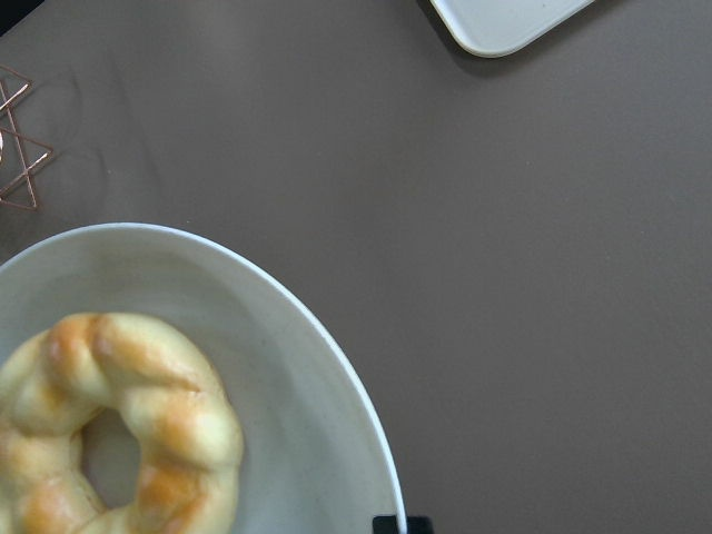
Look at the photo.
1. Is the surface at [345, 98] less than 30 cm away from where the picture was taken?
No
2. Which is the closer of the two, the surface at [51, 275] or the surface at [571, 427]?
The surface at [51, 275]
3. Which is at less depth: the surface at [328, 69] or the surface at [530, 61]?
The surface at [530, 61]
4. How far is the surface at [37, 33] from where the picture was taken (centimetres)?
53.7 cm
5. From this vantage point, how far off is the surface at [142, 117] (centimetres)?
47.2 cm
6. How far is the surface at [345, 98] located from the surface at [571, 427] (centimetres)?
28.5 cm
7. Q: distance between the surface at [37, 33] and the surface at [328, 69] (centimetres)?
34.8 cm
